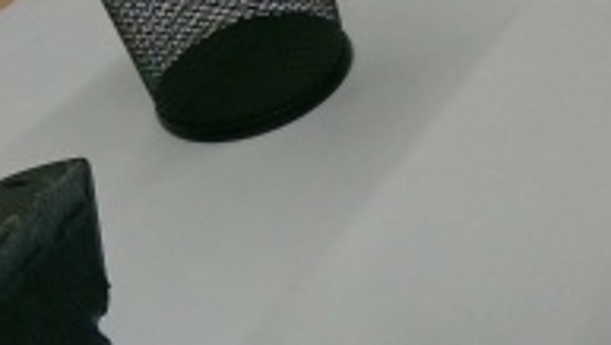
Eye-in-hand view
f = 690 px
* **nearer the camera, the spot at (172, 64) or the spot at (368, 14):** spot at (172, 64)
* **the spot at (362, 112) observed depth (m):** 0.250
* **the spot at (11, 128) distance from lens (m):** 0.321
* **the spot at (261, 340) depth estimate (m):** 0.181
